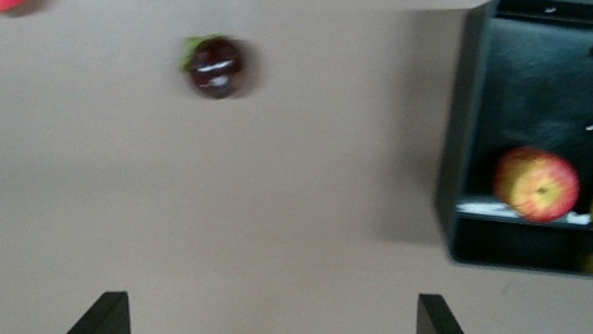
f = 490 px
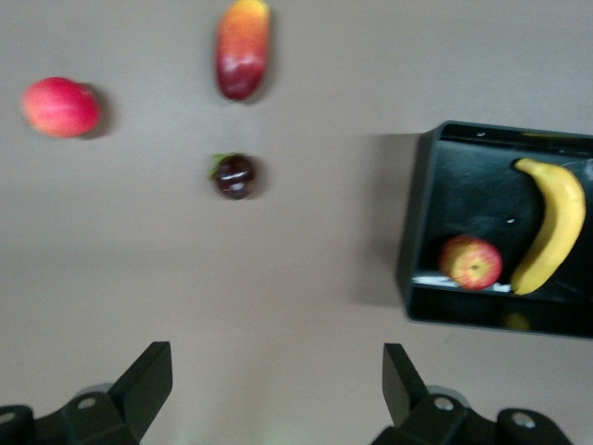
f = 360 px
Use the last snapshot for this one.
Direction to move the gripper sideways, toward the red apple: right.
